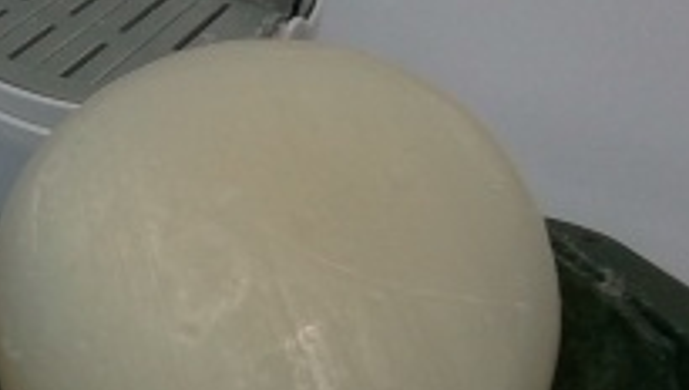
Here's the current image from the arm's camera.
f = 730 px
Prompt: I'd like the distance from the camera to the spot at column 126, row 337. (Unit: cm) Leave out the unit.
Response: 6.9

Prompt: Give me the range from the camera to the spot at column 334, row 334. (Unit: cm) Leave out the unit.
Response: 7.2

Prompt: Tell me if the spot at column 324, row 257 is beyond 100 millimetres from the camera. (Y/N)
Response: N

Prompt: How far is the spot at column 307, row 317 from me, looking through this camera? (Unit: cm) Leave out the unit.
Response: 7.2

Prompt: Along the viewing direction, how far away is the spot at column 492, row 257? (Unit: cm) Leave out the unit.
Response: 8.2

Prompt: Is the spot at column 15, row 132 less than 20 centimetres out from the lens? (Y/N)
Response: Y

